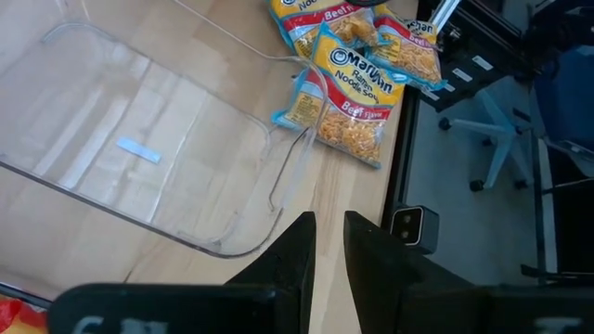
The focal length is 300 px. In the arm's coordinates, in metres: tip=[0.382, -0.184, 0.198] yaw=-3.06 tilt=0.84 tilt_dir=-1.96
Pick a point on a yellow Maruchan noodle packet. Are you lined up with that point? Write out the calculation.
Yellow Maruchan noodle packet: pixel (366, 92)
Where the gripper would land, going straight down: (213, 262)
Gap right in the image ≈ 0.135 m
Gap up in the image ≈ 0.184 m
Image right, in the arm's axes = (cos(yaw), sin(yaw)) = (cos(-3.06), sin(-3.06)) = (-0.997, -0.082)
Image up, in the arm's axes = (-sin(yaw), cos(yaw)) = (0.082, -0.997)
Move = gap right × image right + gap up × image up = 0.135 × (-0.997, -0.082) + 0.184 × (0.082, -0.997) = (-0.120, -0.195) m
Goal = tip + move = (0.382, -0.184) + (-0.120, -0.195) = (0.262, -0.379) m
Distance to move = √((-0.120)² + (-0.195)²) = 0.229 m
Lined up (within 0.02 m)? 0.229 ≥ 0.02, so no
